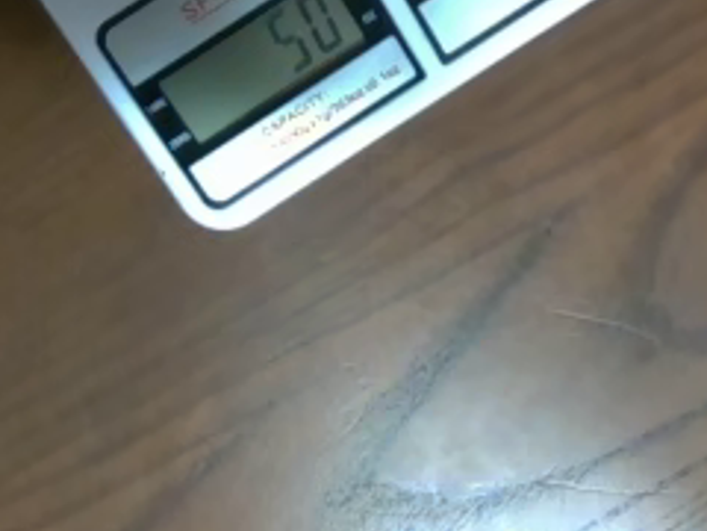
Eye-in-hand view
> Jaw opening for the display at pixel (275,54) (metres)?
0.019 metres.
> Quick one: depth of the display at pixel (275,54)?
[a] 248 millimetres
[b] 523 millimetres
[a]
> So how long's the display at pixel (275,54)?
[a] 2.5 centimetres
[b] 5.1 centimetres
[b]
